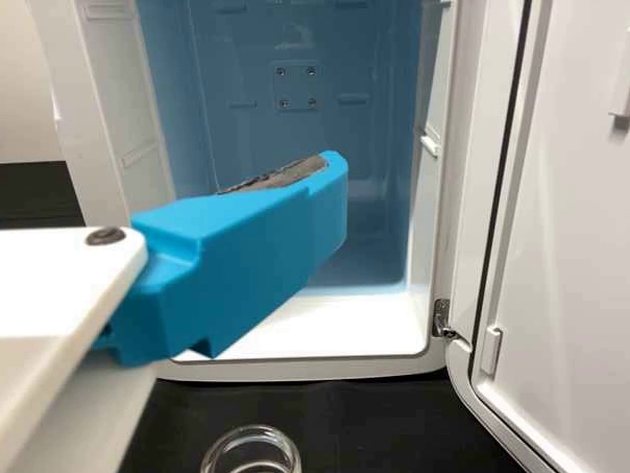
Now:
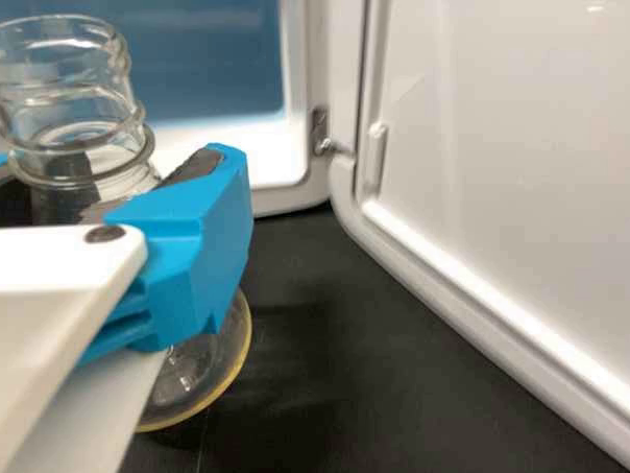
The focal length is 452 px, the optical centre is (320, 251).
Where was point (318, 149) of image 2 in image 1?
[440, 331]
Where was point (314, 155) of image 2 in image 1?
[435, 334]
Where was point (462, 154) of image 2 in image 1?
[573, 370]
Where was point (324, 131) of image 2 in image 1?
[446, 316]
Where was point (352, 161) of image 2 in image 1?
[469, 347]
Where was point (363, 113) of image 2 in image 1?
[482, 316]
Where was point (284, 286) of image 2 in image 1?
[406, 452]
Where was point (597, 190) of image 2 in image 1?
out of view
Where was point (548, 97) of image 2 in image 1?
out of view
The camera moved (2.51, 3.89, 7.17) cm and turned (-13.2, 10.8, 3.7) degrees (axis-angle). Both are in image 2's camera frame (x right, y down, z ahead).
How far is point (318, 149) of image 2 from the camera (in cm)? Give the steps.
In image 1: (440, 331)
Lens distortion: small
With the camera's turn undone = (440, 331) rotated by (13.2, -10.8, -3.7) degrees = (352, 220)
Shift in y = 220 - 149 = 71 px
Pixels from centre = 220 - 251 = -31 px
Depth = (focal length · move down - pixels from centre · move ahead) / shift = (452 · 3.89 - (-31) · 7.17) / 71 = (1758.28 - (-222.27)) / 71 = 1980.55 / 71 = 27.9 cm
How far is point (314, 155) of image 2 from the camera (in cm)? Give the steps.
In image 1: (435, 334)
Lens distortion: small
With the camera's turn undone = (435, 334) rotated by (13.2, -10.8, -3.7) degrees = (348, 223)
Shift in y = 223 - 155 = 68 px
Pixels from centre = 223 - 251 = -28 px
Depth = (focal length · move down - pixels from centre · move ahead) / shift = (452 · 3.89 - (-28) · 7.17) / 68 = (1758.28 - (-200.76)) / 68 = 1959.04 / 68 = 28.8 cm
